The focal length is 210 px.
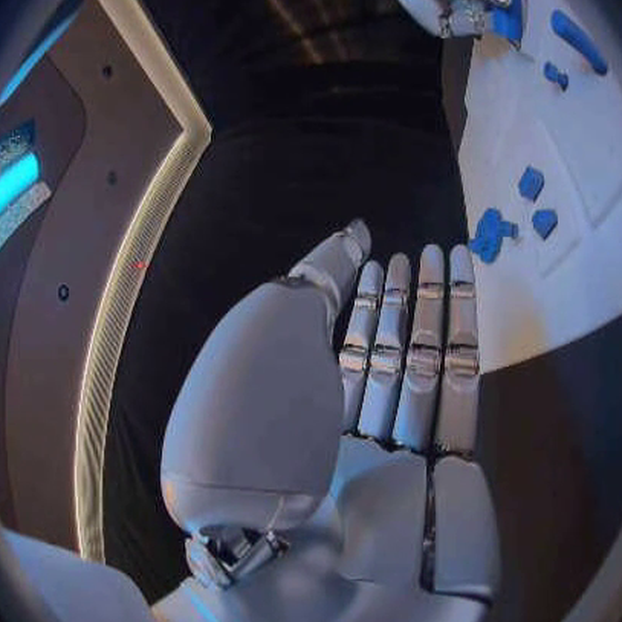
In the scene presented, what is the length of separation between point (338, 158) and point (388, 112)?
1.589 feet

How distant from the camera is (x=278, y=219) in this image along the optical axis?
926 mm

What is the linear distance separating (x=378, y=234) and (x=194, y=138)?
1.63 m

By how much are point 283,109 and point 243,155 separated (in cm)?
45.7

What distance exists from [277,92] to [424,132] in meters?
1.07

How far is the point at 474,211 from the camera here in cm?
26.2

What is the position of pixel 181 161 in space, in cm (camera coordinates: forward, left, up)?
(126.0, 100.7, 92.8)

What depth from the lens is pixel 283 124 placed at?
3.900ft

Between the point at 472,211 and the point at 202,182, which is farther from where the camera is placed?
the point at 202,182

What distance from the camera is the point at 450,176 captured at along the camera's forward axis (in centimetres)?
77.0

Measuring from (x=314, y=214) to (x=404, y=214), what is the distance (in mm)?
390

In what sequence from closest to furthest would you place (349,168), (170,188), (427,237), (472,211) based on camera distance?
(472,211) → (427,237) → (349,168) → (170,188)

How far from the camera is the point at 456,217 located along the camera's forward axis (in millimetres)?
697

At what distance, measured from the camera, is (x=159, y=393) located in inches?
33.17

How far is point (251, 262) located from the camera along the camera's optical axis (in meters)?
0.89

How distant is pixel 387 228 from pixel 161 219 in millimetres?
1440

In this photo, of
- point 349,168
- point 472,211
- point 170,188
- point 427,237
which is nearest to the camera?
point 472,211

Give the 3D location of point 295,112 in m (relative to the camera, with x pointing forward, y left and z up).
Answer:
(1.208, 0.112, 1.127)

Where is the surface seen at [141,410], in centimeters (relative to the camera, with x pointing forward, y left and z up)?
(84.2, 91.4, -42.6)

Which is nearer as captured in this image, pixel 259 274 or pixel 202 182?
pixel 259 274

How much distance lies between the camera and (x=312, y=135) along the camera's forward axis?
107.1 cm

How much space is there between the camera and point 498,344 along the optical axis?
17.9cm

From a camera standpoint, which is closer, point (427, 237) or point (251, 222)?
point (427, 237)
